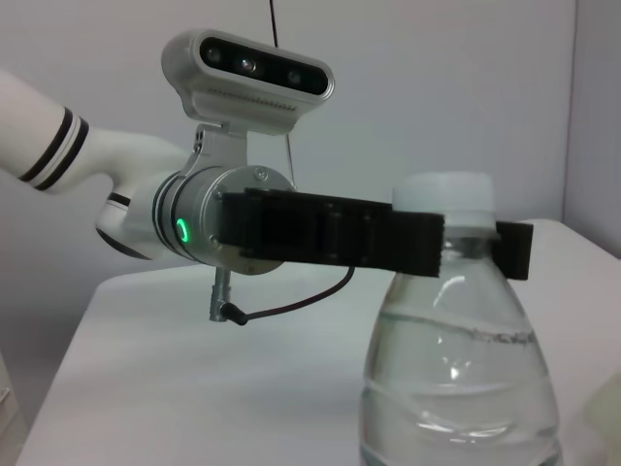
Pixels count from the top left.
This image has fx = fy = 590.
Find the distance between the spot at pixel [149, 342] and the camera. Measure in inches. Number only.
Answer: 22.9
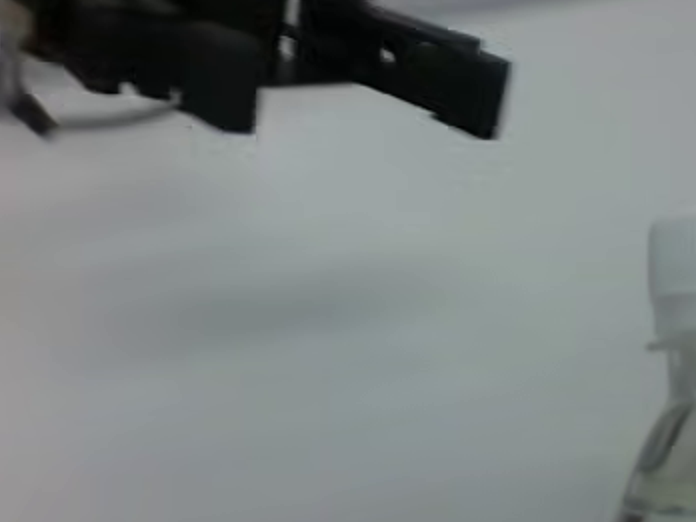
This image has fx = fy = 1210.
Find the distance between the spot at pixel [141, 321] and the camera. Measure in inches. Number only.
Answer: 22.6
